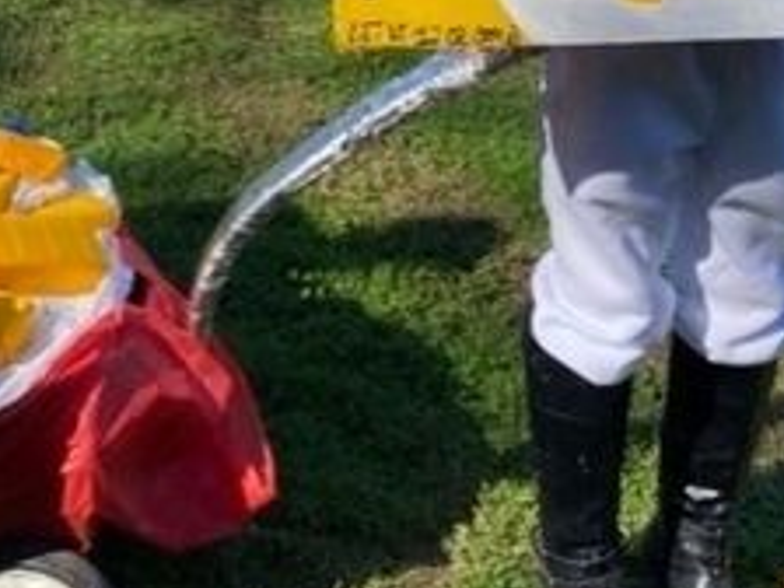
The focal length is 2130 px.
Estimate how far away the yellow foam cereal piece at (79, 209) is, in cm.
293.6
